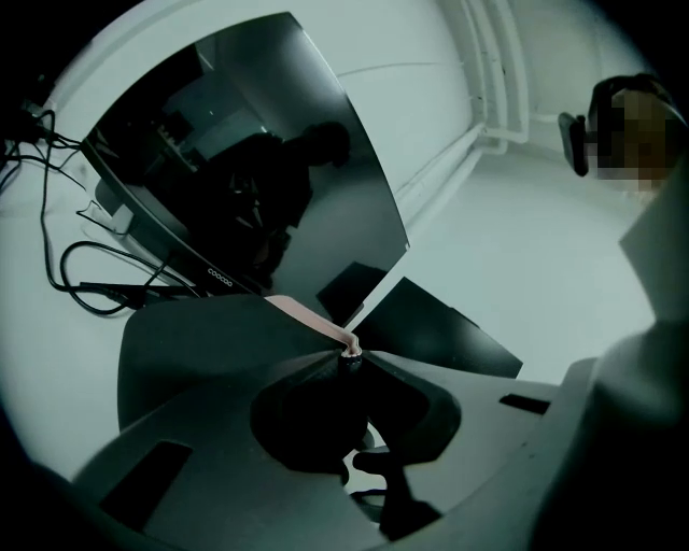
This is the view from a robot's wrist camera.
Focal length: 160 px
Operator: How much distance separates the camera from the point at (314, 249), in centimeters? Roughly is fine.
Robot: 29 centimetres
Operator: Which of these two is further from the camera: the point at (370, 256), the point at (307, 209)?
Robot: the point at (370, 256)
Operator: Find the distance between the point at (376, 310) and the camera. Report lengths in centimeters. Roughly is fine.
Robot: 57 centimetres
